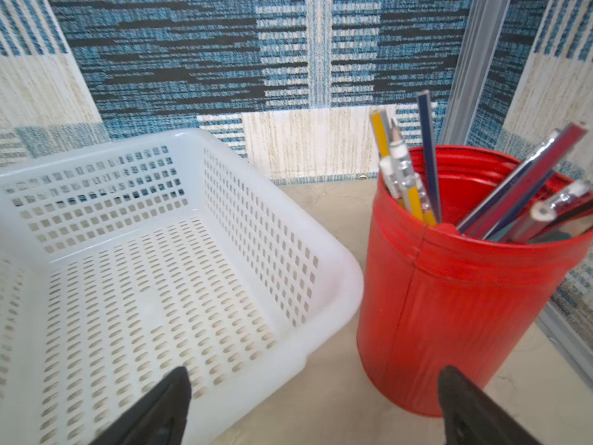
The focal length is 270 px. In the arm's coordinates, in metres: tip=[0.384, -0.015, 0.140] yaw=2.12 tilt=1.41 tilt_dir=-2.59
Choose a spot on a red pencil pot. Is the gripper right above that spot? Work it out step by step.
Red pencil pot: at (451, 306)
Spot straight below the gripper: below the picture
Gap right in the picture ~ 0.068 m
Gap up in the picture ~ 0.043 m
Picture right, in the arm's axes = (cos(yaw), sin(yaw)) = (cos(2.12), sin(2.12)) = (-0.522, 0.853)
Picture up, in the arm's axes = (-sin(yaw), cos(yaw)) = (-0.853, -0.522)
Move = gap right * picture right + gap up * picture up = 0.068 * (-0.522, 0.853) + 0.043 * (-0.853, -0.522) = (-0.072, 0.036) m
New position = tip + move = (0.384, -0.015) + (-0.072, 0.036) = (0.312, 0.021) m
Length of the move = sqrt((-0.072)**2 + 0.036**2) = 0.080 m
Lined up (within 0.02 m)? 0.080 >= 0.02, so no
